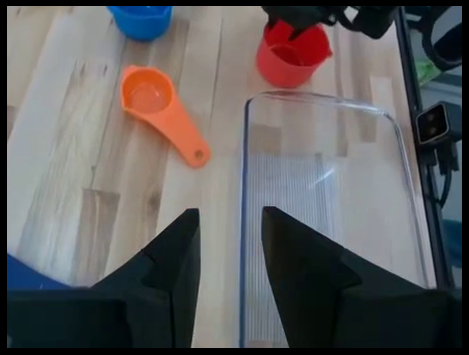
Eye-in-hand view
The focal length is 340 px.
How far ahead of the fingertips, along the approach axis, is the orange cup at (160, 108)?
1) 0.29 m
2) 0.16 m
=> 1
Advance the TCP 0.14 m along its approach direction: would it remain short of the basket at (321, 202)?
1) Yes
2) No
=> 1
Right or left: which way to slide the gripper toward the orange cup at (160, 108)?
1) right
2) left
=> 2
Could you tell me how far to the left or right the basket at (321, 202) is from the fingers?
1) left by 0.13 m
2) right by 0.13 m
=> 2
